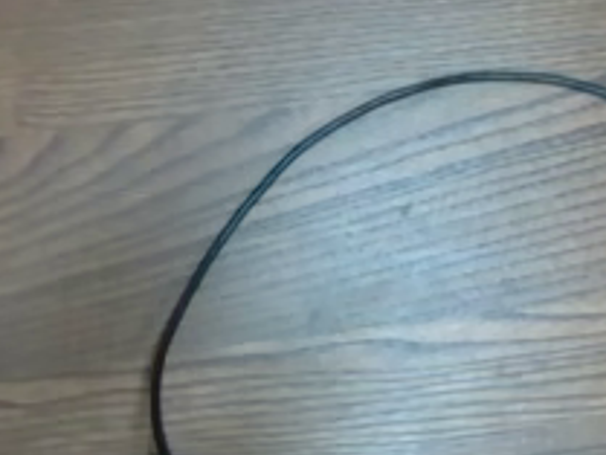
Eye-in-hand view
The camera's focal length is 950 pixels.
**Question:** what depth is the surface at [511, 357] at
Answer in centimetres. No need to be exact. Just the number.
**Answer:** 49

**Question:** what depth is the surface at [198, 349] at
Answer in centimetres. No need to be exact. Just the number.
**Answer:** 48

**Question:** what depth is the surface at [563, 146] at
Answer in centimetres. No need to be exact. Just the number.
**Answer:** 50

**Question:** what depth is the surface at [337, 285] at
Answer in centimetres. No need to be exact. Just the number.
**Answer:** 49

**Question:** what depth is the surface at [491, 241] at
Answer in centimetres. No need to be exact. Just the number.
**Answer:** 50

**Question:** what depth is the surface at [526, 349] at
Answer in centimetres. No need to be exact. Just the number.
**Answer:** 49

